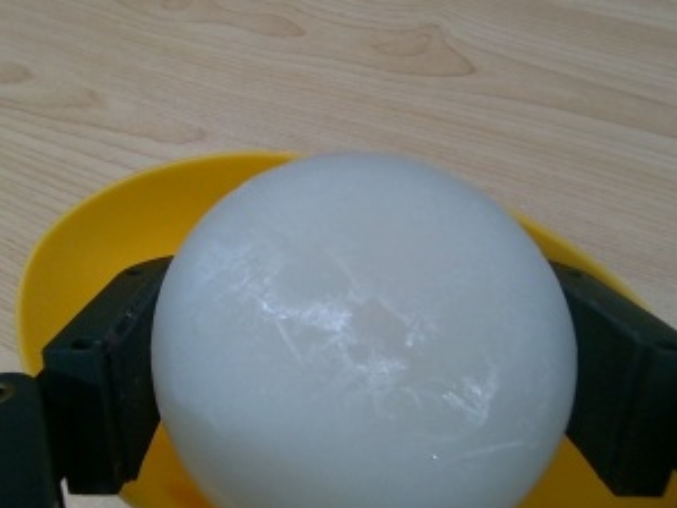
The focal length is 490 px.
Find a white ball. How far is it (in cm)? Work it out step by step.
Pixel: (364, 342)
Edge pixels: (154, 347), (574, 347)
Apparent size = 574 − 154 = 420 px
Real size ≈ 6.3 cm
Depth = focal length × real size ÷ apparent size = 490 × 6.3 ÷ 420 = 7.3 cm
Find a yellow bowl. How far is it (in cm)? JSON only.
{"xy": [129, 224], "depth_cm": 11.1}
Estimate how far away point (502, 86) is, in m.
0.175
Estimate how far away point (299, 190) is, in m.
0.078
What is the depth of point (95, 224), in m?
0.107
